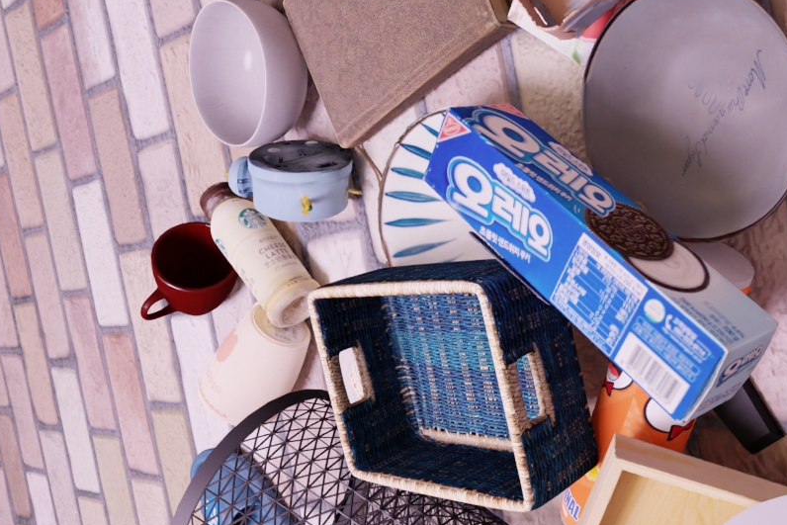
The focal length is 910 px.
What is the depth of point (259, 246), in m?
0.855
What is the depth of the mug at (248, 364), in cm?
90.0
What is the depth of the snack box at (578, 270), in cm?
52.0
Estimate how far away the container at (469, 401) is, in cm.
60.7
